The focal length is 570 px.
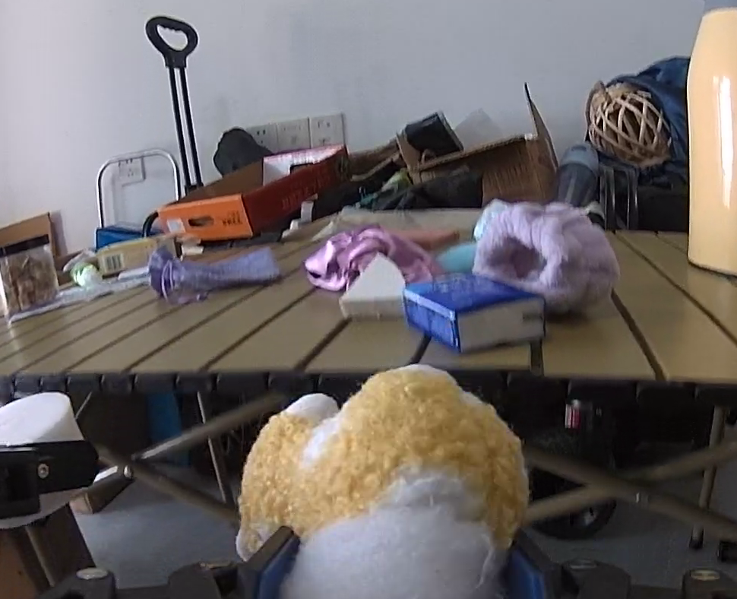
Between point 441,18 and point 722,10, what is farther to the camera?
point 441,18

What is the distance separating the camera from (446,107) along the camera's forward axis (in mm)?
1295

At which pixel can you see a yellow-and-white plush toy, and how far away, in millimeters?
(390, 505), 107 millimeters

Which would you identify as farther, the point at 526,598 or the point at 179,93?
the point at 179,93

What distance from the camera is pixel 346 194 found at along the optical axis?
0.963 m

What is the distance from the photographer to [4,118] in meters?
1.588

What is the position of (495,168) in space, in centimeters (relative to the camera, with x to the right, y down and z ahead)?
(20.9, -22.6, 92.5)

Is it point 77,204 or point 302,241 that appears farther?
point 77,204

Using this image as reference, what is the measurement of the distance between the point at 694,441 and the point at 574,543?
1.144 ft

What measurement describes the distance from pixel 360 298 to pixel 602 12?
1189 millimetres

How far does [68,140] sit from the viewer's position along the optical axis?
154.9cm

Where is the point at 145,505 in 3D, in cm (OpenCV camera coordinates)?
(-47.5, 41.2, 106.4)

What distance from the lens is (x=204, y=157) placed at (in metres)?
1.462

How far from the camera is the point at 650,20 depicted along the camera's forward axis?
3.662ft

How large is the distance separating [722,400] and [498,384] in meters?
0.106

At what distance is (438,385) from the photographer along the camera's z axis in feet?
0.421

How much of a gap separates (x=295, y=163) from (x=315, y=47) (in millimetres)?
364

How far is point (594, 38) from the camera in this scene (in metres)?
1.167
